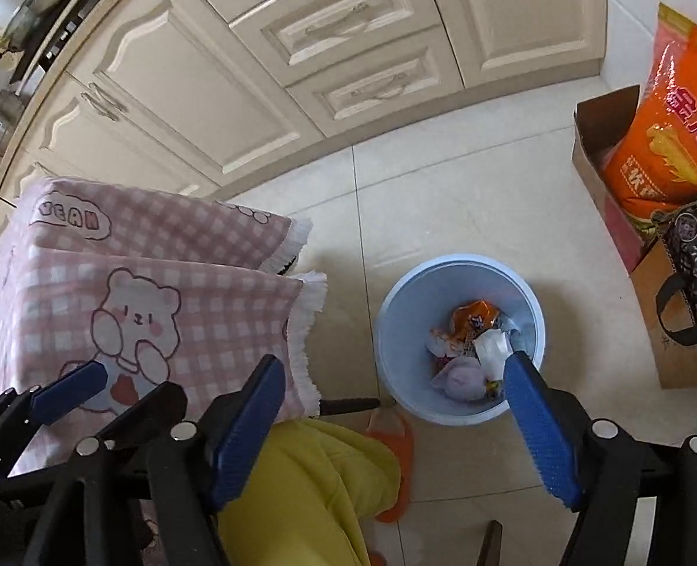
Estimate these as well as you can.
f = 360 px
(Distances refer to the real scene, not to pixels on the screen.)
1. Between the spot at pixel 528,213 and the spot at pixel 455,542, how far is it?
About 75.4cm.
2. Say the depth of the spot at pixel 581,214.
About 67.4cm.
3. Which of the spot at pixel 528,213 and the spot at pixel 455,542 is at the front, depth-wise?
The spot at pixel 455,542.
